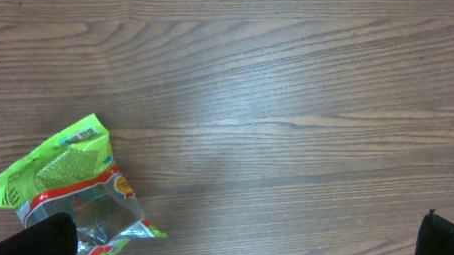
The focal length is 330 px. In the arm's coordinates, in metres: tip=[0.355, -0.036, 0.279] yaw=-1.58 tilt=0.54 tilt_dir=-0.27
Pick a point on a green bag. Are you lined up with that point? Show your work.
Green bag: pixel (61, 177)
Going straight down, the gripper lands at: (202, 163)
Offset right in the picture ~ -0.136 m
Offset up in the picture ~ -0.010 m
Picture right, in the arm's axes = (cos(yaw), sin(yaw)) = (cos(-1.58), sin(-1.58)) = (-0.009, -1.000)
Picture up, in the arm's axes = (-sin(yaw), cos(yaw)) = (1.000, -0.009)
Move = offset right * picture right + offset up * picture up = -0.136 * (-0.009, -1.000) + (-0.010) * (1.000, -0.009) = (-0.009, 0.136) m
Target = tip + move = (0.355, -0.036) + (-0.009, 0.136) = (0.346, 0.100) m
Length of the move = sqrt((-0.009)**2 + 0.136**2) = 0.136 m
Lined up (within 0.02 m)? 0.136 >= 0.02, so no
